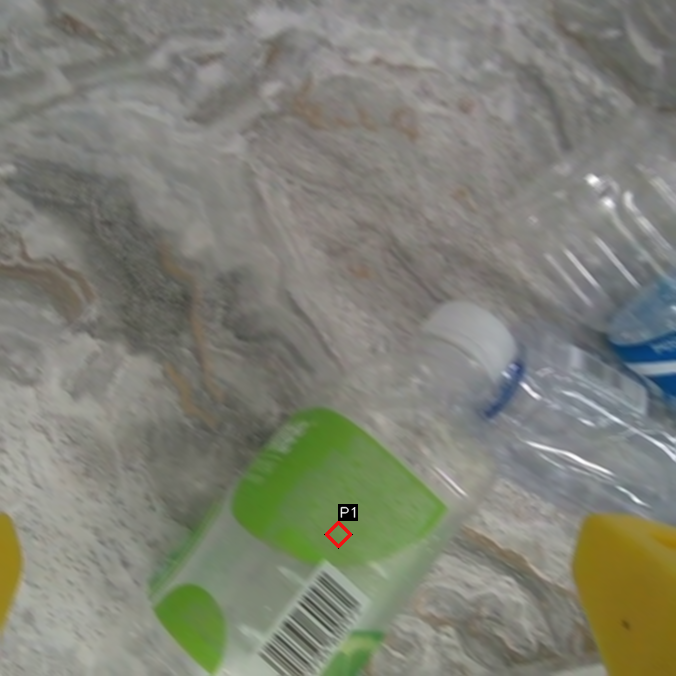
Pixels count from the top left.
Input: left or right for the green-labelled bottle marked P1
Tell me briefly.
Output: Hmm, right.
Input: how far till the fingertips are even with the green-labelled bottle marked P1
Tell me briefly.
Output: Estimated 4.1 cm.
